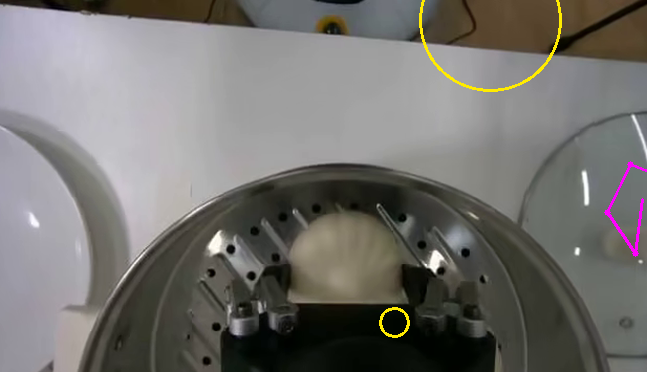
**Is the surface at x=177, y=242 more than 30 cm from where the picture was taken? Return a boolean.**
False

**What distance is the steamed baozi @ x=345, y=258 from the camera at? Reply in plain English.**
22.5 cm or so.

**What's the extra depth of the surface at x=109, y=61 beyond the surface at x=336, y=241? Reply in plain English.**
I'd say 15.9 cm.

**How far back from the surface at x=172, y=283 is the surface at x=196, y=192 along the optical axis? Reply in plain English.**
About 16.5 cm further away.

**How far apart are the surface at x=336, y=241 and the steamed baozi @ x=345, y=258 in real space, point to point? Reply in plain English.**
1.3 cm

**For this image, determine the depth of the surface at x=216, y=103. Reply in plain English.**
It's roughly 39.0 cm from the lens.

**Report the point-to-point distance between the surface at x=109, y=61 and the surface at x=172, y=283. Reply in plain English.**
My estimate is 29.2 cm.

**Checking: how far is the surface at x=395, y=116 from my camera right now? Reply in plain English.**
The surface at x=395, y=116 sits about 38.9 cm away.

